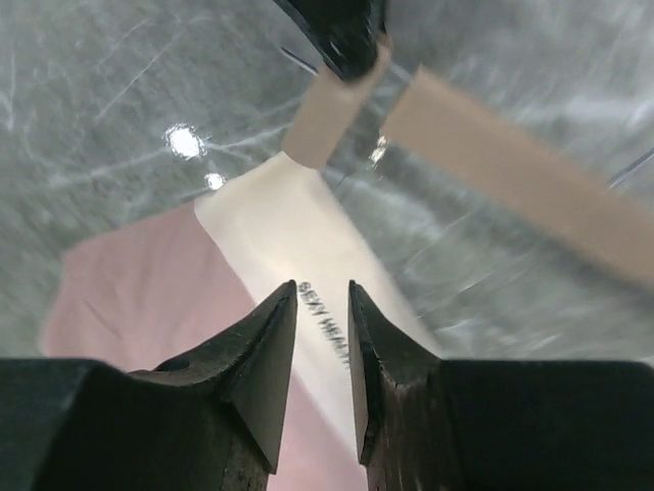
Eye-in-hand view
Query: the depth at the bar at x=511, y=174 (cm)?
Result: 16.3 centimeters
Query: So how far away from us is the waistband at x=308, y=247 in this picture (cm)?
Result: 24.4 centimeters
Query: What's the spatial distance between the waistband at x=308, y=247 and the bar at x=511, y=174 (cm)?
Result: 12.3 centimeters
Query: Depth reading at the point at x=606, y=95 (cm)?
Result: 22.4 centimeters
Query: The point at x=452, y=96 to the point at x=154, y=335, how far (cm)?
Result: 22.1 centimeters
